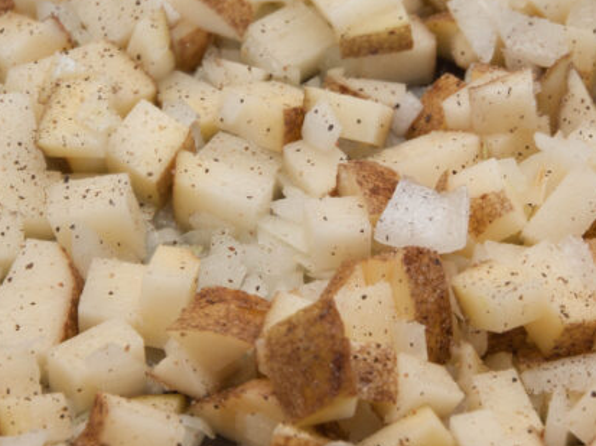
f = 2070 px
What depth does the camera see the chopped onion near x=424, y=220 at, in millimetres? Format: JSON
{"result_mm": 337}
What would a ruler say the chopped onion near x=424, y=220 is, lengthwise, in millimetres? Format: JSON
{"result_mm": 15}
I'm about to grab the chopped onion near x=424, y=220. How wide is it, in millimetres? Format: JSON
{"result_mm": 10}
